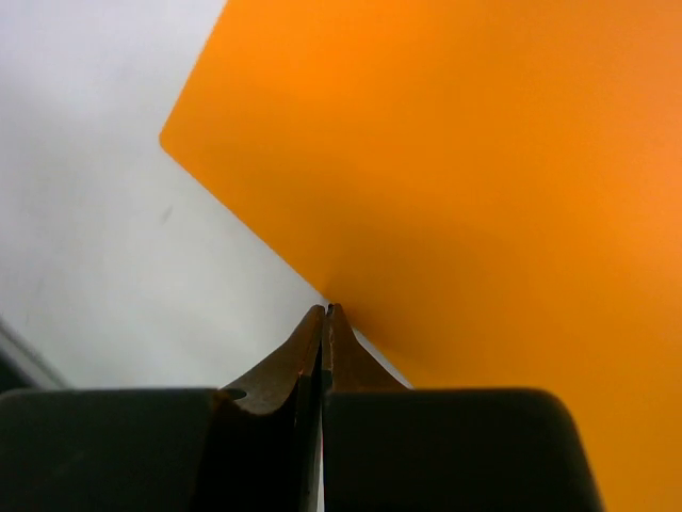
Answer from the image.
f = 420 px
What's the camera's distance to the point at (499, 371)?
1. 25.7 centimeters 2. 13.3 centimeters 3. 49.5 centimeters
2
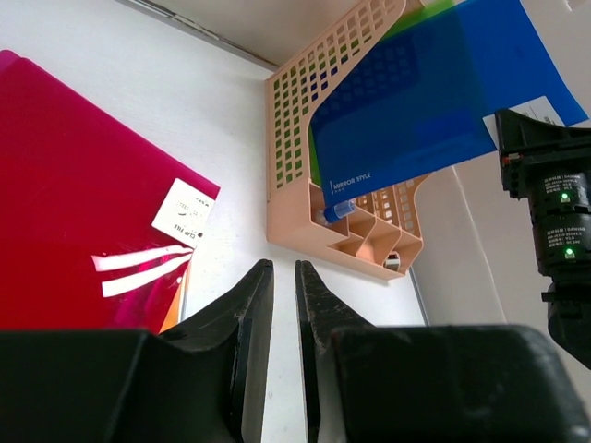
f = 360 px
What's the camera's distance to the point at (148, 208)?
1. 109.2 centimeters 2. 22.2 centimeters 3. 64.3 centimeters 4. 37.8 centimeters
4
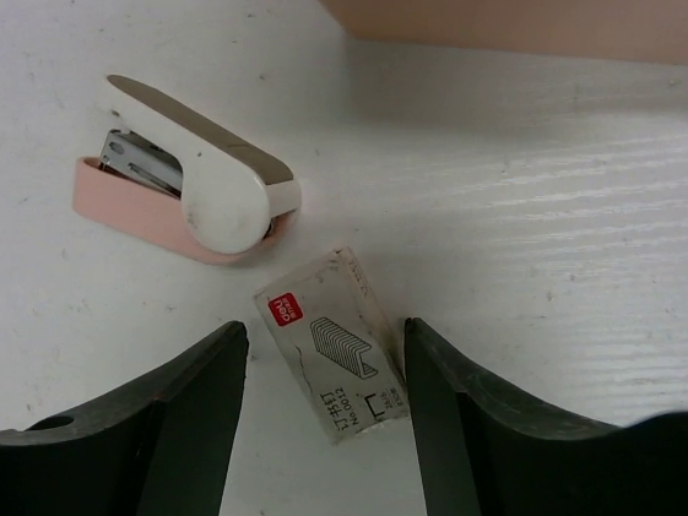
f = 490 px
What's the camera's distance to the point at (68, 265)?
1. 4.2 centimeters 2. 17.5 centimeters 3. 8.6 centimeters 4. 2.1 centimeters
2
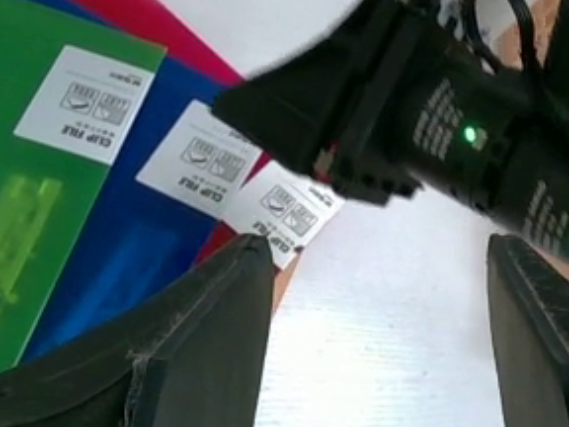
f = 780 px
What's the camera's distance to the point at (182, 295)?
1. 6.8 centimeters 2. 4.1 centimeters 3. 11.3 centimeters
3
